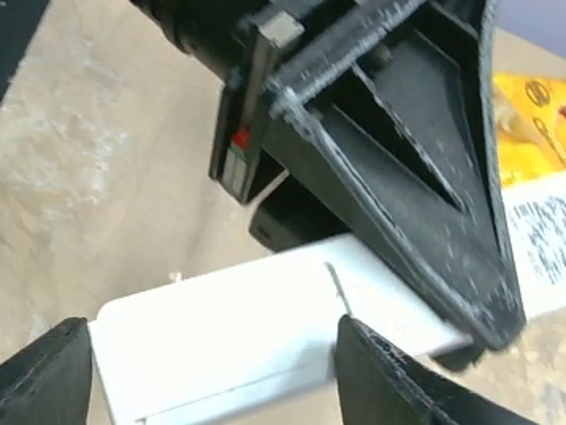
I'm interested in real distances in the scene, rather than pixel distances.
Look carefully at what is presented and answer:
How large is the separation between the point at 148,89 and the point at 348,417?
336 millimetres

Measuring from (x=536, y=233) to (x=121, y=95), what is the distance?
1.024ft

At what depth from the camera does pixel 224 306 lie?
15.1 centimetres

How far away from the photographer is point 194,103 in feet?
1.439

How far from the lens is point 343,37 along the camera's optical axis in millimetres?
162

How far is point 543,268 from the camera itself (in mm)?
170

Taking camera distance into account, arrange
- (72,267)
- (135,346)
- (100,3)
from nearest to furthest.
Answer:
(135,346)
(72,267)
(100,3)

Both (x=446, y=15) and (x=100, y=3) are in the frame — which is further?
(x=100, y=3)

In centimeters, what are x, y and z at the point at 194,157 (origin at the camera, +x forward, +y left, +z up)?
(41.9, 6.0, 3.6)

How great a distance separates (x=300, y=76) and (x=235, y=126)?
3.2cm

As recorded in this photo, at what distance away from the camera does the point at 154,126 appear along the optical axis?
1.371ft

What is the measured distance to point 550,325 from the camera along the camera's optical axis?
48.0cm

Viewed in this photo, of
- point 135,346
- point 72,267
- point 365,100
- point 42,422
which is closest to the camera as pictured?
point 42,422

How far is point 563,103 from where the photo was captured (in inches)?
21.98

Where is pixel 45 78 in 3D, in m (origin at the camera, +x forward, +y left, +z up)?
(0.401, 0.156, 0.088)

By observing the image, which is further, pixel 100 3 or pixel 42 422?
pixel 100 3

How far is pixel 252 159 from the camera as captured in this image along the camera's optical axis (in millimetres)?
177

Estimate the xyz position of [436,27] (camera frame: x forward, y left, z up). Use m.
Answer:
(0.183, -0.042, 0.051)

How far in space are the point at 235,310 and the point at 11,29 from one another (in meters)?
0.346

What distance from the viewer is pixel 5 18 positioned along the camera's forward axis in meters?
0.414

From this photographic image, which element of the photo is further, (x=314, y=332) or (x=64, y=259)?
(x=64, y=259)

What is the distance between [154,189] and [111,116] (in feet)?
0.191

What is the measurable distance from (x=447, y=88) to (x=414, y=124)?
0.018 m
